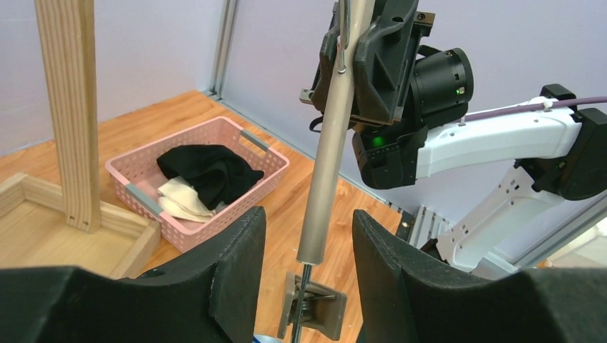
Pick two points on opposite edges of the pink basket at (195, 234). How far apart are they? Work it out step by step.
Actual size ≈ 29.5 cm
Edge pixels: (136, 212), (261, 141)
Size in the image = √((261 − 136)² + (212 − 141)²) = 144 px
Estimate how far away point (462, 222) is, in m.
0.498
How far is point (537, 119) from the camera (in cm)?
33.6
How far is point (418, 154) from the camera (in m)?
0.338
